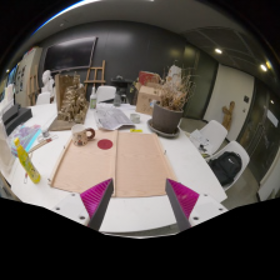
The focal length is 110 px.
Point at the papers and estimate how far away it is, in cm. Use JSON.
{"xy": [118, 119], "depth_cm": 86.0}
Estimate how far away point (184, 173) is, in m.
0.527
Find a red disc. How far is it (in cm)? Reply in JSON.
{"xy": [105, 144], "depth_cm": 60.0}
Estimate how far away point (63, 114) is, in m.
0.660
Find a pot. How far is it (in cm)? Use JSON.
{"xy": [166, 118], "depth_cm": 72.5}
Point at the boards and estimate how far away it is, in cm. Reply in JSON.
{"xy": [123, 163], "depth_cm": 51.6}
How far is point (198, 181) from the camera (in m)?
0.484
